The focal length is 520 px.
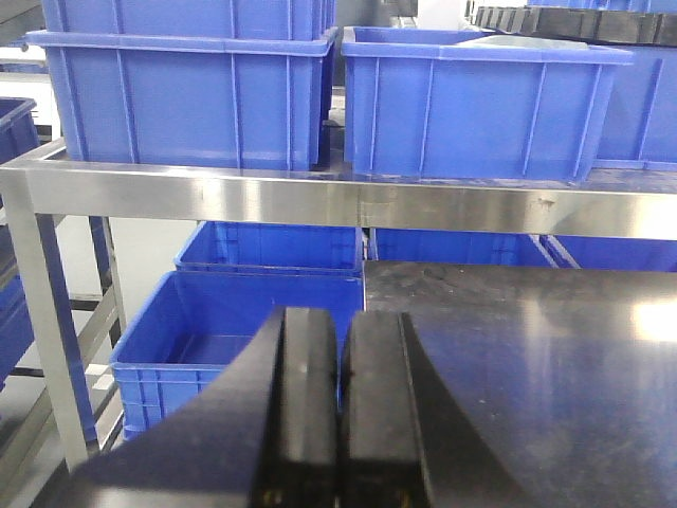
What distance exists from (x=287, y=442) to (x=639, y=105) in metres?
0.827

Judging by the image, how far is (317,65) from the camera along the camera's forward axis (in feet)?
2.086

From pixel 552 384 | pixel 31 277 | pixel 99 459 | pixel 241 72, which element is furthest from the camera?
pixel 31 277

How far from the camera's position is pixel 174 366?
2.751 ft

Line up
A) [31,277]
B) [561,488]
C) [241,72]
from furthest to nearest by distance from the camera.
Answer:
[31,277] → [241,72] → [561,488]

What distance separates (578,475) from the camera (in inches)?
14.55

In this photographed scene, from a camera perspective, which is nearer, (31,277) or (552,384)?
(552,384)

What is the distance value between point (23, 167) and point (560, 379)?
630 mm

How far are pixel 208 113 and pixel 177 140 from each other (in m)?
0.055

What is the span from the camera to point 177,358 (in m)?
1.088

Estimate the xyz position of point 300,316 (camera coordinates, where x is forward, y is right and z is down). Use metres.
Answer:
(0.113, -0.006, 0.019)

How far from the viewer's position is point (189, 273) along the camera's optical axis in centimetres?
112.1

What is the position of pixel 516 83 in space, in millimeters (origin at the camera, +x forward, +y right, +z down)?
(640, 230, -179)

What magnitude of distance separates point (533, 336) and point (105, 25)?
0.581m

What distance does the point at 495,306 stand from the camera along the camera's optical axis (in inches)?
22.54

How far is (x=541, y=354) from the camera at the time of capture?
0.495 m

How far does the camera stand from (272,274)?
3.715ft

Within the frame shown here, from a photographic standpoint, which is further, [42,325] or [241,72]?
[42,325]

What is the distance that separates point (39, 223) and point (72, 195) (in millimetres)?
66

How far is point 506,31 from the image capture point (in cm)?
87.9

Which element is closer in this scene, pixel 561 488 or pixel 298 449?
pixel 298 449

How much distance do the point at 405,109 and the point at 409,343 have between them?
58.7cm

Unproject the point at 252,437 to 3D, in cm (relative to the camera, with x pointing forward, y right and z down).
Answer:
(6.9, -1.0, 2.7)
